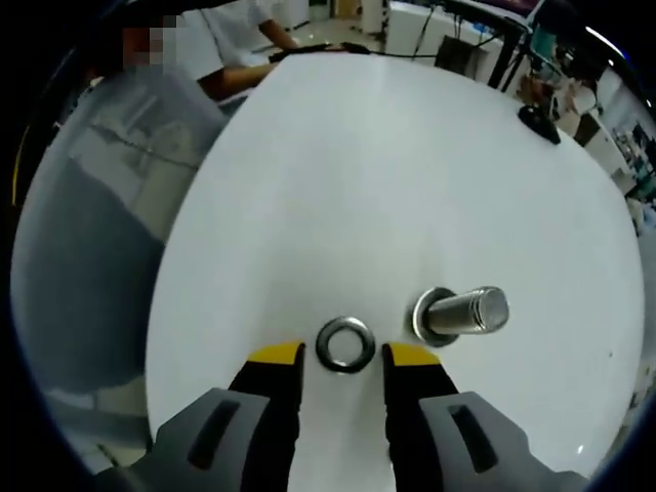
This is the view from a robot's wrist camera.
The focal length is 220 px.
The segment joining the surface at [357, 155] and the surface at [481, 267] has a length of 13 cm.
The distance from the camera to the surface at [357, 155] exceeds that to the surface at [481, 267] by 4 cm.
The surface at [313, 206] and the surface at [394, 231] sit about 6 cm from each other.
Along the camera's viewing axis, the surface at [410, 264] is 14 cm out.
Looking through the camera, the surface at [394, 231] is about 15 cm away.
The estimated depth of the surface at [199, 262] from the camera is 14 cm.
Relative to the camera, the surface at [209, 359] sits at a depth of 12 cm.
